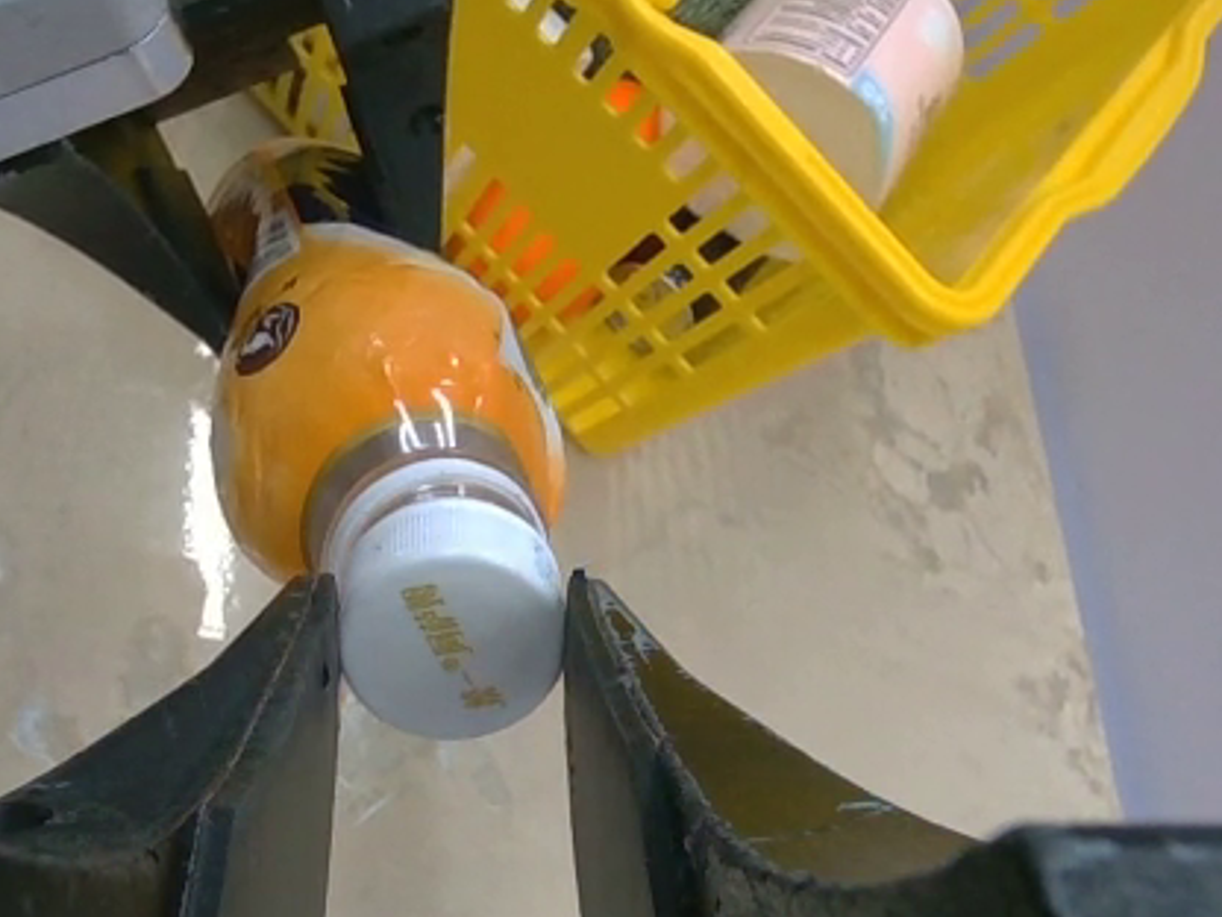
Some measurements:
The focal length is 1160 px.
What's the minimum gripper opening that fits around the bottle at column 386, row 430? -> 5.6 cm
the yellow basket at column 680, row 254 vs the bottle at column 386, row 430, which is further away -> the yellow basket
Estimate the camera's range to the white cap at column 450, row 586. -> 14.4 cm
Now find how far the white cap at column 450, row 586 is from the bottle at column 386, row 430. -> 3.1 cm
